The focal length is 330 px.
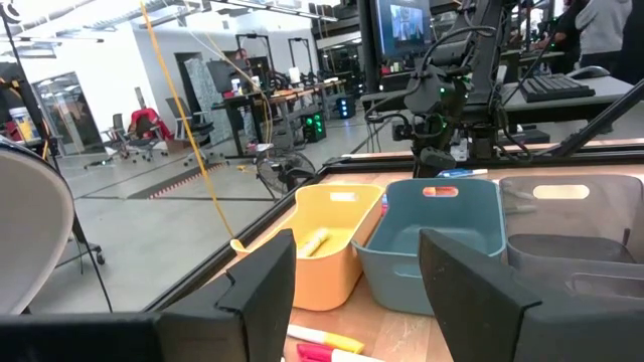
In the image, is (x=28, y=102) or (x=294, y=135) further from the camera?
(x=294, y=135)

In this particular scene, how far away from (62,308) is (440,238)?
7.688 feet

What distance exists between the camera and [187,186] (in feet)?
11.59

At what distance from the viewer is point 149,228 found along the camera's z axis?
260.9 centimetres

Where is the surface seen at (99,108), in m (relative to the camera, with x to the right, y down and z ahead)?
(-3.207, -1.083, 4.584)

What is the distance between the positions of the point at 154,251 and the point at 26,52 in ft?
13.38

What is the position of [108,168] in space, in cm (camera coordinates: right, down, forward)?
(-304.0, -22.2, 453.3)

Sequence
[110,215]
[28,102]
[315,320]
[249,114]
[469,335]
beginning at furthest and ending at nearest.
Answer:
[249,114] → [110,215] → [28,102] → [315,320] → [469,335]

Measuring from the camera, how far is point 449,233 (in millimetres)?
466

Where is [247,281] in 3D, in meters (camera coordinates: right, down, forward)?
(-0.017, 0.021, 0.070)

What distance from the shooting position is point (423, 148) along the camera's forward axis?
1.920 feet

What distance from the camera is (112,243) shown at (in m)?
2.46

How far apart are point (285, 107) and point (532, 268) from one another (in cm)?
356.9

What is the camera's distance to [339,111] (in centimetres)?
475.7

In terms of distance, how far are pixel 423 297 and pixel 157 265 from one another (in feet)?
6.94

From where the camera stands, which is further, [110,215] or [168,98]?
[168,98]

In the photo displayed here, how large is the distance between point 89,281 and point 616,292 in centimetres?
249.4

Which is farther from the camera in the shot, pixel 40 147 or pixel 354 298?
pixel 40 147

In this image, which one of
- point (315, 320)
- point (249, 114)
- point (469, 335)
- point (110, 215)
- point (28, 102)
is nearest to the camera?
point (469, 335)

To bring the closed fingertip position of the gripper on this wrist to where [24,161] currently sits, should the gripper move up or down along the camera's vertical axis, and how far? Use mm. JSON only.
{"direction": "up", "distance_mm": 26}

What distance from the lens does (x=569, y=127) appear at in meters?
0.94

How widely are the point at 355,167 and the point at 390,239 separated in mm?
382

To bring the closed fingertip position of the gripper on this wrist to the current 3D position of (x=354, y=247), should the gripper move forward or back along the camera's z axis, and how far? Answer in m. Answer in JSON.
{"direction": "forward", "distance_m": 0.261}

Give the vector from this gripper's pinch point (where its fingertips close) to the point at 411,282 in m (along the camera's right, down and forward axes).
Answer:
(0.073, 0.075, 0.203)

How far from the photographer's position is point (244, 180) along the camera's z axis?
3372mm

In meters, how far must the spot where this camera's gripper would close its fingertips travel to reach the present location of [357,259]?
0.29

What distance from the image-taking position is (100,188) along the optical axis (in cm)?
379.5
